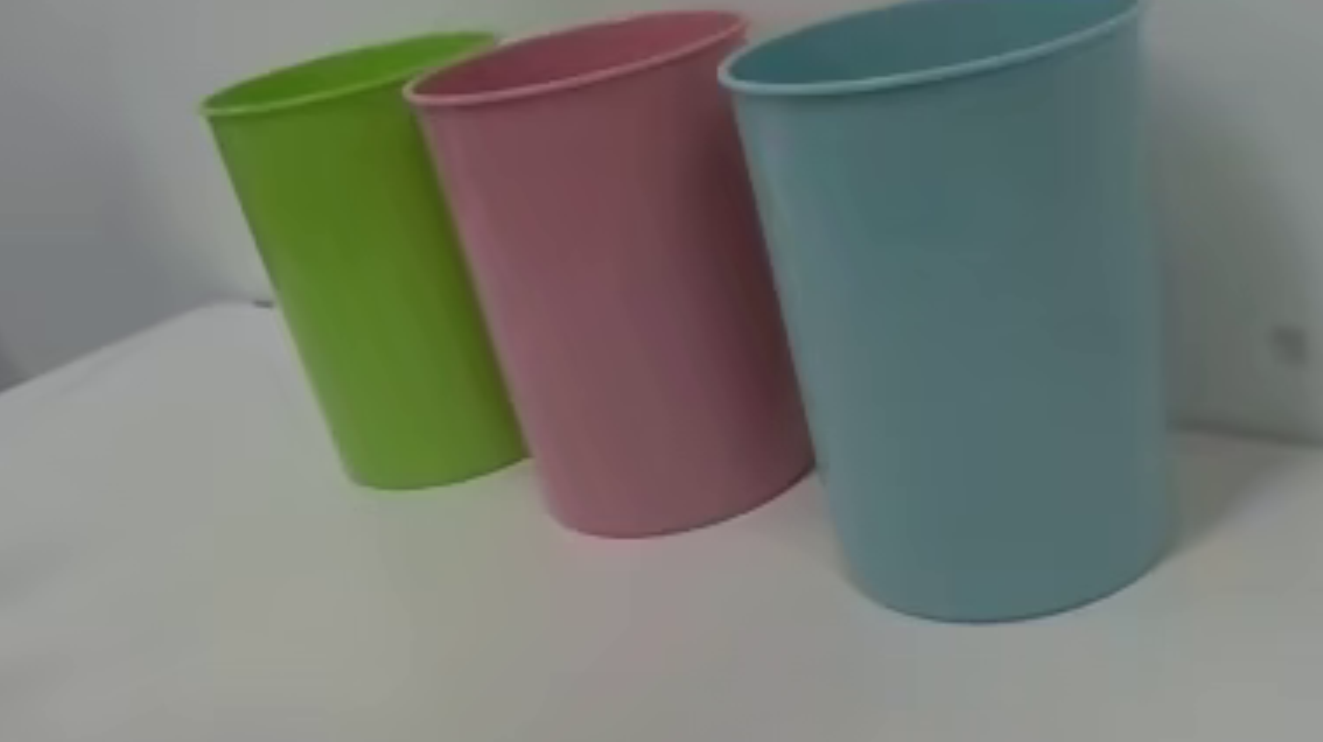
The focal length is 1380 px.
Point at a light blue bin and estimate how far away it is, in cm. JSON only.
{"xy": [960, 250], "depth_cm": 48.3}
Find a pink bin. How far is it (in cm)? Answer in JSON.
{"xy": [610, 236], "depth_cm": 60.4}
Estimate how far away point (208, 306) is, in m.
1.178
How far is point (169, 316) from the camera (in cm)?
123.1
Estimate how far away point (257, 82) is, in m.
0.787
